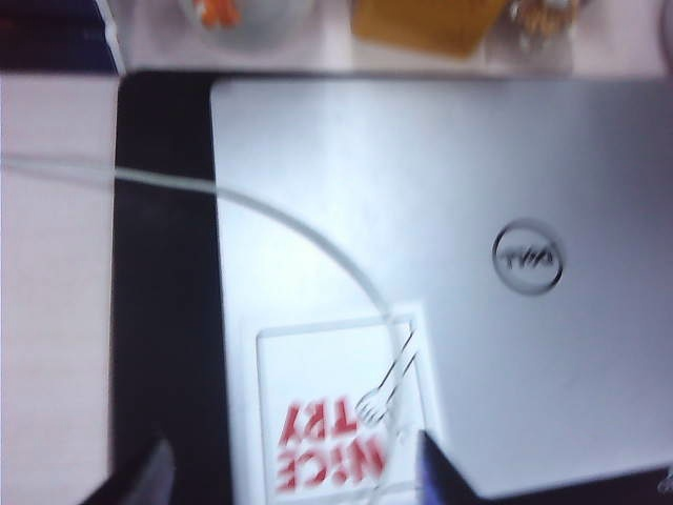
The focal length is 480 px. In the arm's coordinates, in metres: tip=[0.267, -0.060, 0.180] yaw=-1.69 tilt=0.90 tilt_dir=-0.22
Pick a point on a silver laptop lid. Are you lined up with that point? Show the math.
Silver laptop lid: pixel (473, 210)
Going straight down, the gripper lands at: (288, 427)
Offset right in the image: about 0.094 m
Offset up in the image: about 0.113 m
Image right, in the arm's axes = (cos(yaw), sin(yaw)) = (cos(-1.69), sin(-1.69)) = (-0.119, -0.993)
Image up, in the arm's axes = (-sin(yaw), cos(yaw)) = (0.993, -0.119)
Move = offset right * image right + offset up * image up = 0.094 * (-0.119, -0.993) + 0.113 * (0.993, -0.119) = (0.101, -0.107) m
Goal = tip + move = (0.267, -0.060) + (0.101, -0.107) = (0.368, -0.167) m
Distance to move = sqrt(0.101^2 + (-0.107)^2) = 0.147 m
Lined up (within 0.02 m)? 0.147 >= 0.02, so no
